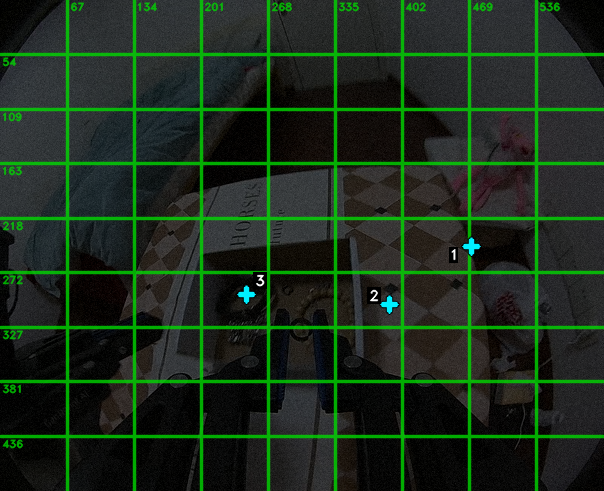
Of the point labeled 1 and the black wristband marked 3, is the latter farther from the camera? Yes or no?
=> no
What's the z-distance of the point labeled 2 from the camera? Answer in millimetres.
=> 244 millimetres
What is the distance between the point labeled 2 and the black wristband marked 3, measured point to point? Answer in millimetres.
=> 177 millimetres
